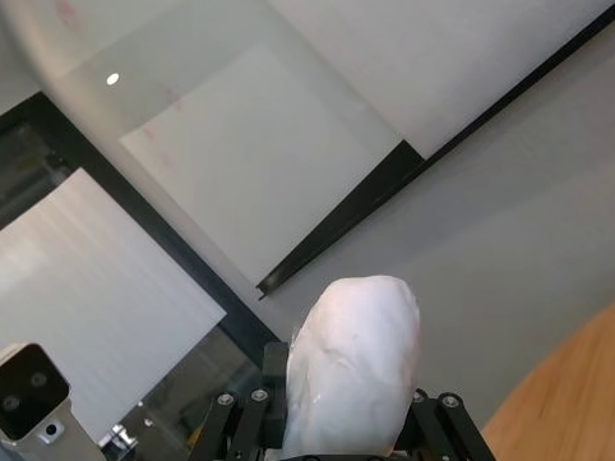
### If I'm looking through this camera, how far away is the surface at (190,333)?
232 cm

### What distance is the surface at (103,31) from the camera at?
131 cm

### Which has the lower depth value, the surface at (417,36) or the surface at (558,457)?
the surface at (558,457)

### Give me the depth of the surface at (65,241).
229 cm

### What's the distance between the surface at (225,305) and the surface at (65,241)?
79 cm

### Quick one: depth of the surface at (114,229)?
235 cm

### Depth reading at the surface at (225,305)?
238 cm

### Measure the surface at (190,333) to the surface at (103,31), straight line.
143 cm

